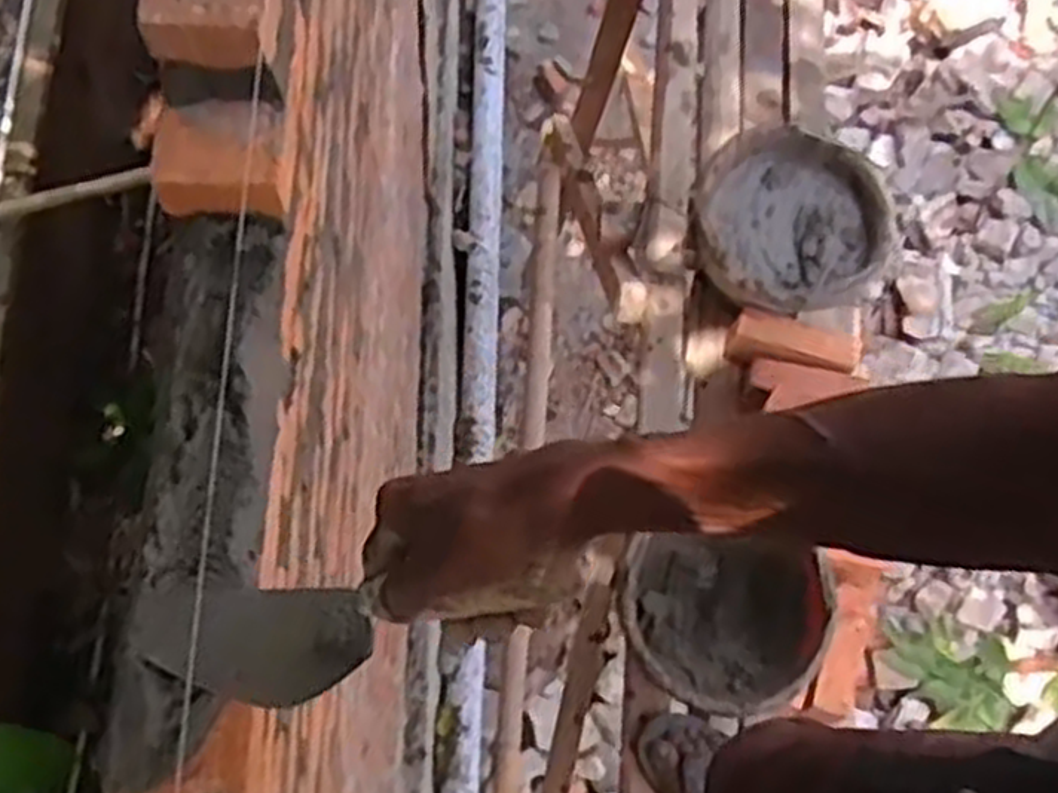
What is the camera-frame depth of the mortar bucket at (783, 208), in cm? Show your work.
Edges: (693, 220), (895, 220)
Physical size across the line of sight ≈ 26.8 cm
Size in the image = 895 - 693 = 202 px
Focal length ≈ 1100 px
Depth = focal length * physical size / size in the image = 1100 * 26.8 / 202 = 145.9 cm
